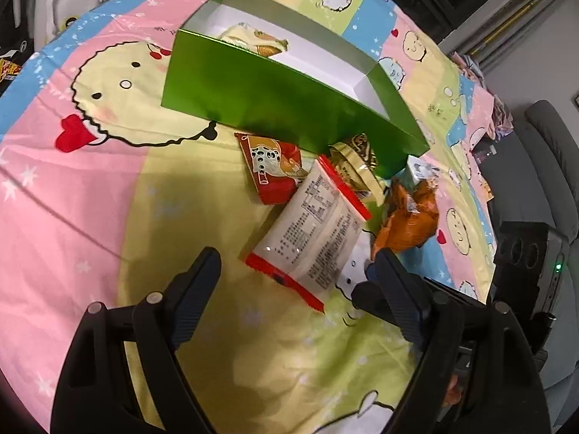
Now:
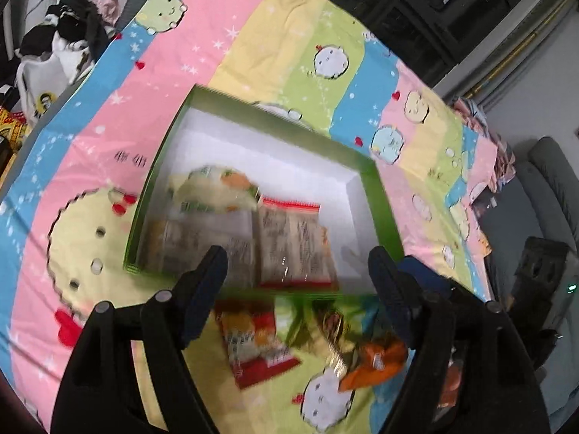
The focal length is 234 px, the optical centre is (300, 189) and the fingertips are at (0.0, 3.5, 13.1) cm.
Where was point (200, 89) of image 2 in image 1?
out of view
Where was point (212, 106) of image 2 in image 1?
[241, 2]
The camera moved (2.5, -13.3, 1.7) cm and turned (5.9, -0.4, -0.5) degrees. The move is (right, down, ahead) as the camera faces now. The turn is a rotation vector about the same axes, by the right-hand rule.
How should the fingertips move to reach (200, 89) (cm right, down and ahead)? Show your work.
Same point in image 1: out of view, so can't triangulate
Depth ≈ 21.9 cm
Right of the camera ≈ -10.8 cm
Down from the camera ≈ -10.7 cm
From the fingertips = (right, down, depth) - fingertips = (-10.8, -10.7, 21.9) - (0.0, 3.5, 13.1) = (-10.8, -14.2, 8.8) cm
Between the fingers? no
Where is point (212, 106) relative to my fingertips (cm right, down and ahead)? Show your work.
Same point in image 1: (241, 2)
Lens distortion: too large to triangulate
Depth ≈ 24.0 cm
Right of the camera ≈ -10.1 cm
Down from the camera ≈ -9.4 cm
From the fingertips = (right, down, depth) - fingertips = (-10.1, -9.4, 24.0) - (0.0, 3.5, 13.1) = (-10.1, -12.9, 10.9) cm
Between the fingers? no
